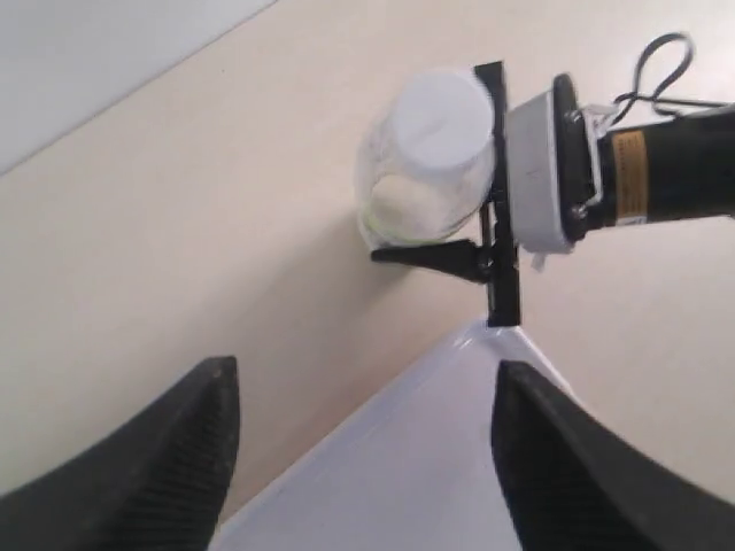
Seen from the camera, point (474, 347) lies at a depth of 16.1 in.
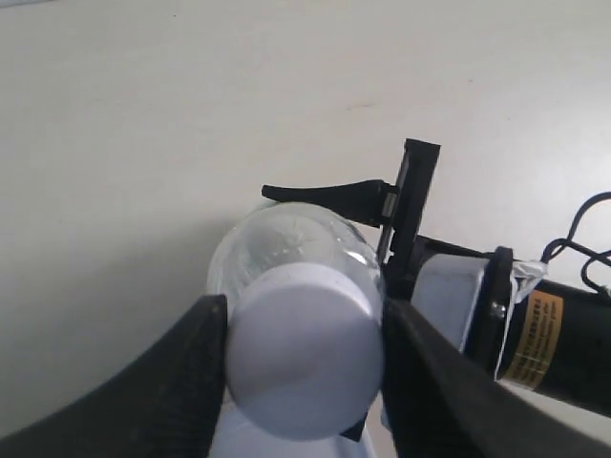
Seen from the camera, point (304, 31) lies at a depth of 15.0 in.
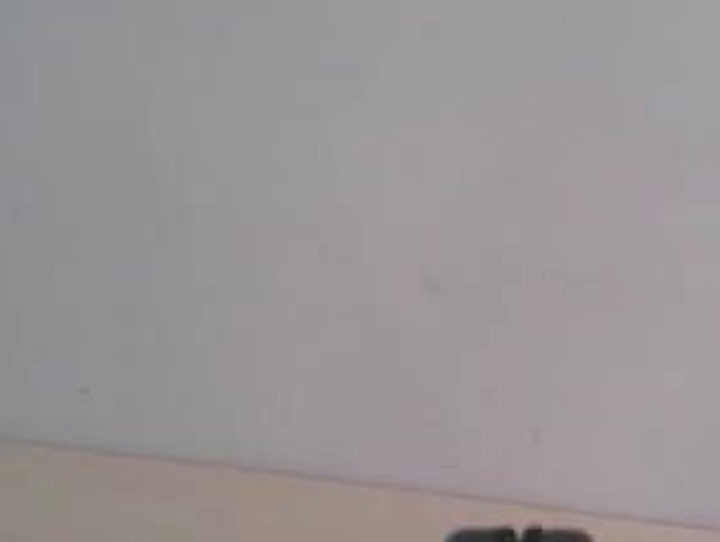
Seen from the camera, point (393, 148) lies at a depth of 24.4 in.
